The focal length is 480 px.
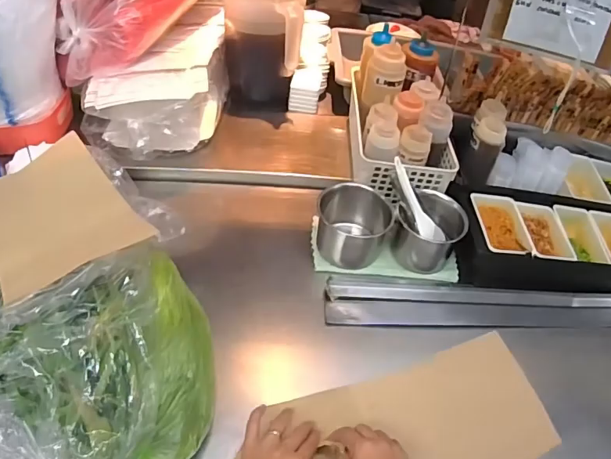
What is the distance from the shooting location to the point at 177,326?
0.549 m

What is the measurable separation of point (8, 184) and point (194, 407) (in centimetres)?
50.2

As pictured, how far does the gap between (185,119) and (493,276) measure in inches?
23.66

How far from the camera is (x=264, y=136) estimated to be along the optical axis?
963 millimetres

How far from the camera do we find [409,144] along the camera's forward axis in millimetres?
767

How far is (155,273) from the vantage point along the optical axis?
0.608 metres

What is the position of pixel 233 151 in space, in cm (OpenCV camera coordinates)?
(-13.9, -15.4, 92.9)

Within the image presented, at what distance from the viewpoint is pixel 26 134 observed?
2.691 feet

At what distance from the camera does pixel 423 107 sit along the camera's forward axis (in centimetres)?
80.2

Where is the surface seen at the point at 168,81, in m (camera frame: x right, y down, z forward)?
(-0.227, -0.253, 0.762)

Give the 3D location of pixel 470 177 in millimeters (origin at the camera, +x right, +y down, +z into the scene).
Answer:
(289, -93, 805)

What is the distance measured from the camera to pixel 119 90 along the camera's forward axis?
0.739 metres

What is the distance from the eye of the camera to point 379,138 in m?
0.751

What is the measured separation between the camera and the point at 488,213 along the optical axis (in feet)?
2.646

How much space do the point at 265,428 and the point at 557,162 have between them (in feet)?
2.267
